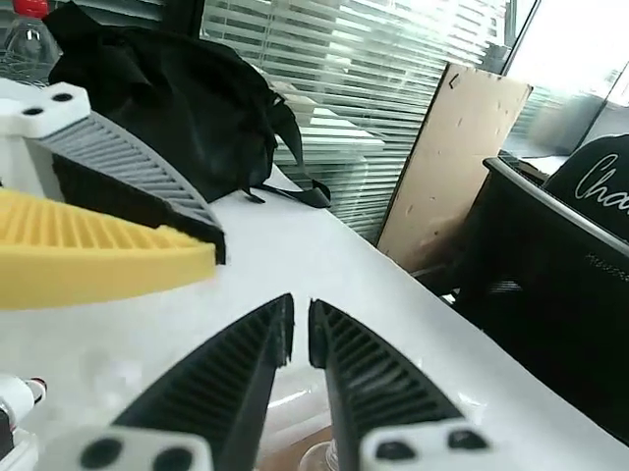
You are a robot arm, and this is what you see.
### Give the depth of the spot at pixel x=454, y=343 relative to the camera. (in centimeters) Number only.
54.1

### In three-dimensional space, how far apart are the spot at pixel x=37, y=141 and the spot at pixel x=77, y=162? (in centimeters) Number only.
1.4

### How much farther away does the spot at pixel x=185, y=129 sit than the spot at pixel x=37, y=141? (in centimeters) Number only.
47.7

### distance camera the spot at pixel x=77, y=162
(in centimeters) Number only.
12.6

